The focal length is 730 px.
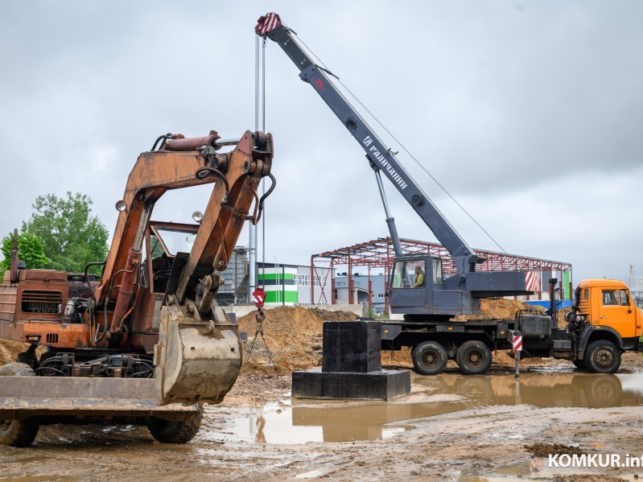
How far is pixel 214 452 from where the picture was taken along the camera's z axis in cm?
875

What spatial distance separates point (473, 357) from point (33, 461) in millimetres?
14233

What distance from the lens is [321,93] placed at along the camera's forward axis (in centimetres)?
2389

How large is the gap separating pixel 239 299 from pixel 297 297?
123 feet

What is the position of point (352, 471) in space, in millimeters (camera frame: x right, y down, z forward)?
(312, 2350, 7490)

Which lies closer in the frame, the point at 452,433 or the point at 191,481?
the point at 191,481

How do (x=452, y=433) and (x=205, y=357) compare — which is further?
(x=452, y=433)

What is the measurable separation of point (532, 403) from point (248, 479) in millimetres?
8383

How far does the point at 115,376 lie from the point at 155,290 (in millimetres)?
1246

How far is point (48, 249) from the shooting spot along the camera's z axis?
213 ft

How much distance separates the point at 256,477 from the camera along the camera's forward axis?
7311 millimetres

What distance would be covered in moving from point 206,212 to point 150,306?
169 cm

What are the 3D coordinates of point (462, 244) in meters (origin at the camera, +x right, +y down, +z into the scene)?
(4.05, 0.09, 21.18)

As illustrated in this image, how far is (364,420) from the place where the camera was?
456 inches

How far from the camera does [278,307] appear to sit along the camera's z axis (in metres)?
36.1

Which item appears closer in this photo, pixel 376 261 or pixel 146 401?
pixel 146 401

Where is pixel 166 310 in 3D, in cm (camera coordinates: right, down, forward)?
(-160, 72, 755)

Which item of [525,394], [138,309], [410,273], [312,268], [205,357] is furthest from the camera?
[312,268]

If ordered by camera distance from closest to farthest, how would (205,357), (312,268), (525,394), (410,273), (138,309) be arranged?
(205,357)
(138,309)
(525,394)
(410,273)
(312,268)

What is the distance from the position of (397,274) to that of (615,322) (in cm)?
633

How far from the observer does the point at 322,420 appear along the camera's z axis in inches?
459

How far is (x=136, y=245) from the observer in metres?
9.13

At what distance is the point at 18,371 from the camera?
8709 mm
